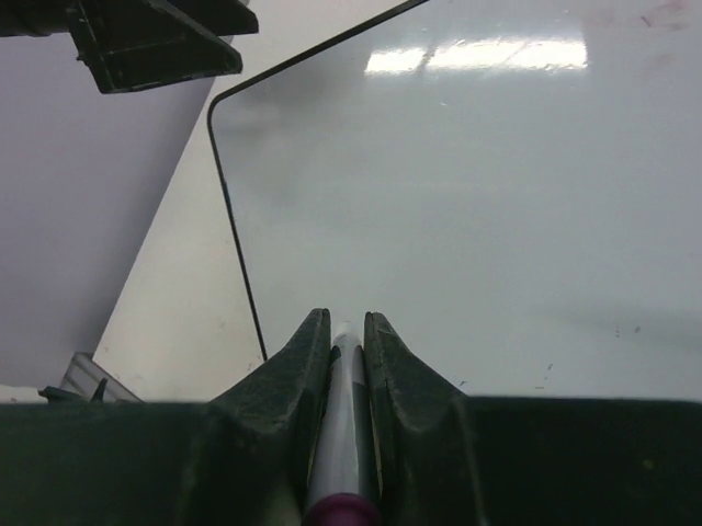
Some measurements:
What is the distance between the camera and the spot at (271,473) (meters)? 0.050 metres
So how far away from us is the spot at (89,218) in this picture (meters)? 0.781 metres
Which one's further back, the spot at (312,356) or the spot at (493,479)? the spot at (312,356)
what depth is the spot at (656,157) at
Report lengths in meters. 0.261 metres
